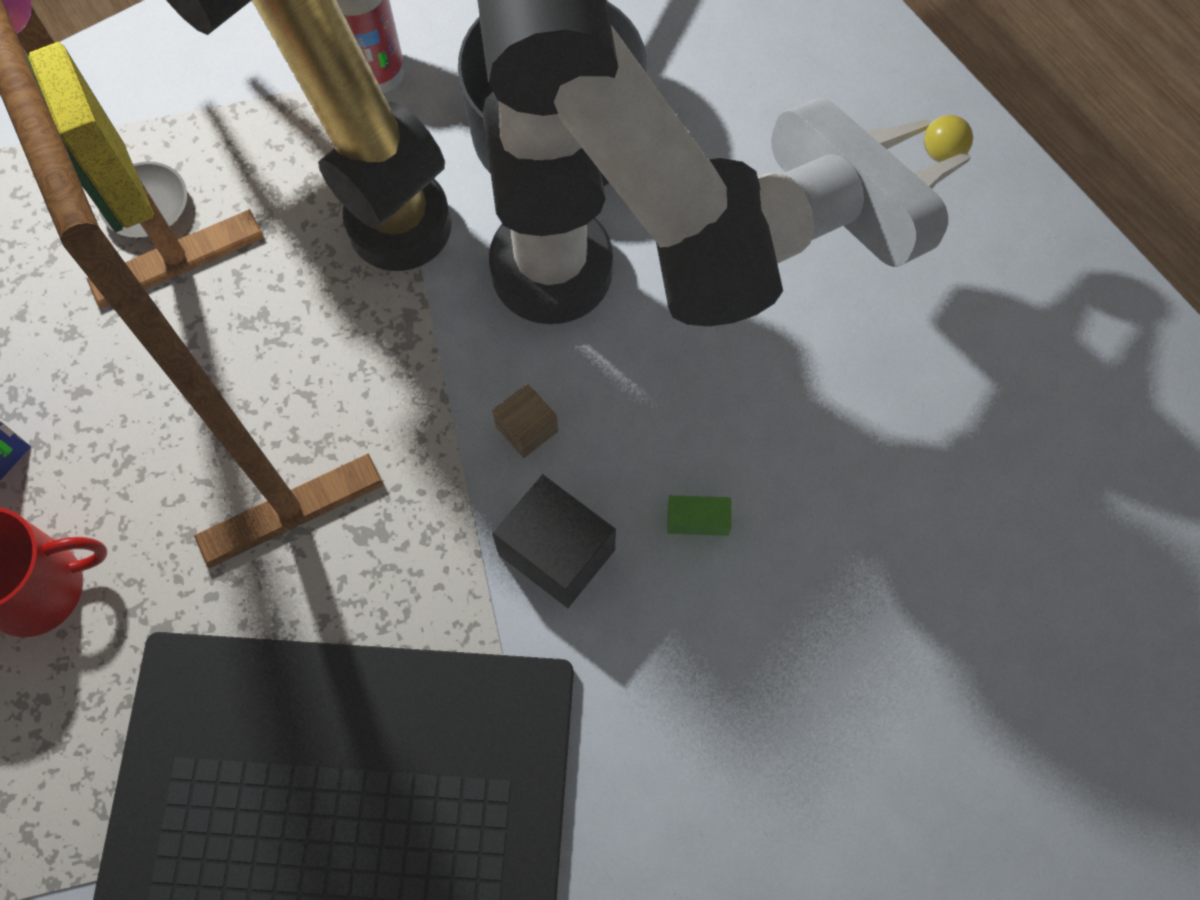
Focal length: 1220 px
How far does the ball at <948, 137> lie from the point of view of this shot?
99.5 cm

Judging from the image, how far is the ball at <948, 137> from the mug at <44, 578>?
80.2 cm

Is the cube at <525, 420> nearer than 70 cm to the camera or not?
No

